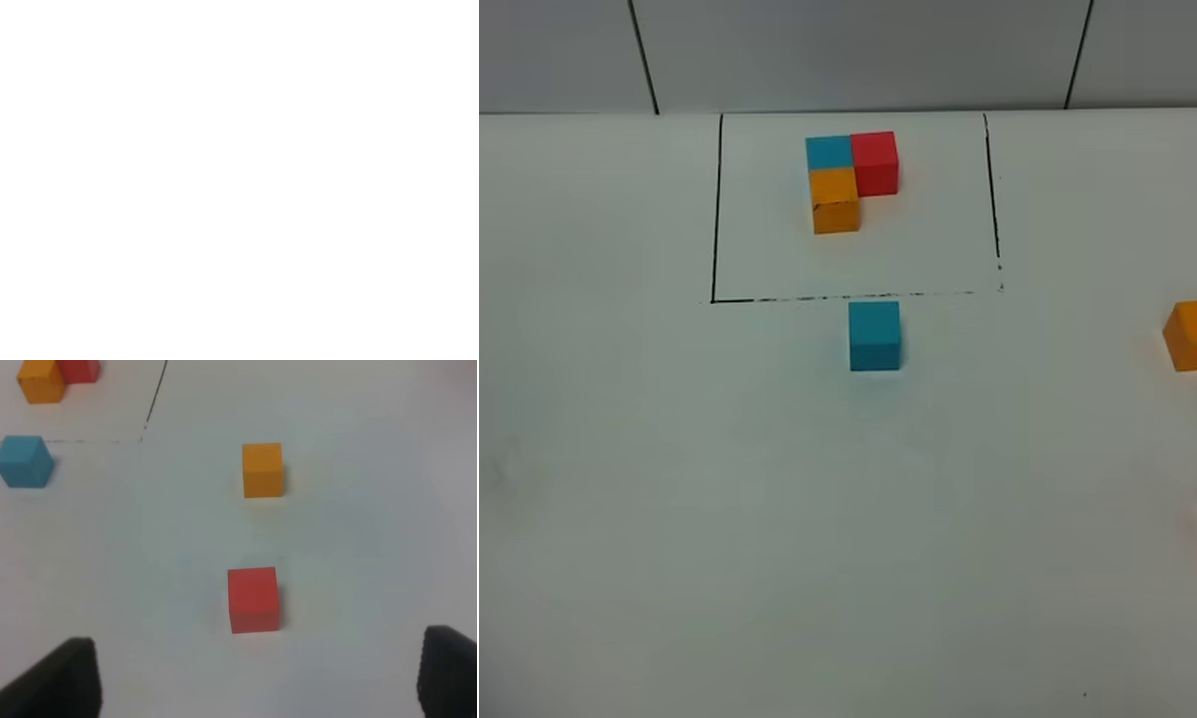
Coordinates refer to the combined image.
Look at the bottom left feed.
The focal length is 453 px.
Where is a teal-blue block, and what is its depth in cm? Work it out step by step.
Position in the image: (26, 461)
Edge pixels: (27, 436), (27, 487)
Size in pixels = 487 − 436 = 51 px
True size ≈ 5.1 cm
Distance from the camera = focal length × true size / size in pixels = 453 × 5.1 / 51 = 45.3 cm
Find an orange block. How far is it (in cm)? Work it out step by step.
Position in the image: (262, 469)
Edge pixels: (262, 444), (264, 497)
Size in pixels = √((264 − 262)² + (497 − 444)²) = 53 px
True size ≈ 5.3 cm
Distance from the camera = focal length × true size / size in pixels = 453 × 5.3 / 53 = 45.3 cm
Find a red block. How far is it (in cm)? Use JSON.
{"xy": [253, 598], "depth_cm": 34.6}
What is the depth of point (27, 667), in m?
0.350
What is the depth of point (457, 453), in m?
0.500
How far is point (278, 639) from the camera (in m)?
0.367
